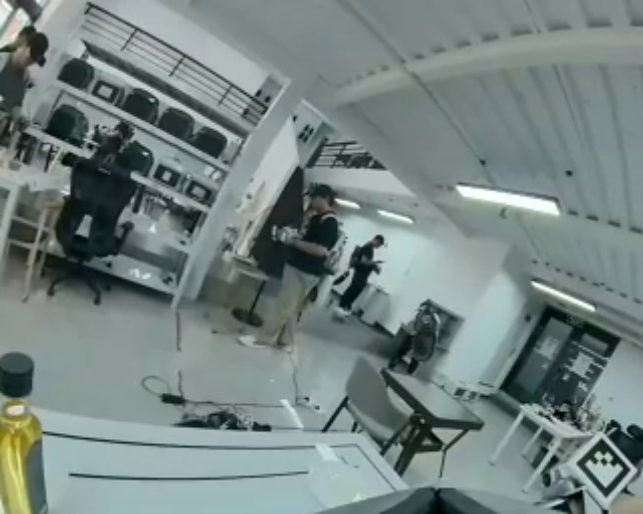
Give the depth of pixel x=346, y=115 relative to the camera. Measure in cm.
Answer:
413.2 cm.
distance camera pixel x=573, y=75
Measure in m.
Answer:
1.532 m.
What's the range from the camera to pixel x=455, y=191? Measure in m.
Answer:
4.556 m.
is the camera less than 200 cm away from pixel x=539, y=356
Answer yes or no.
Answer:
No.
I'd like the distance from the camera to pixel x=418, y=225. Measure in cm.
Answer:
576.6 cm.
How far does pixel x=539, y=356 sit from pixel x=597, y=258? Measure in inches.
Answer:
80.7 in.
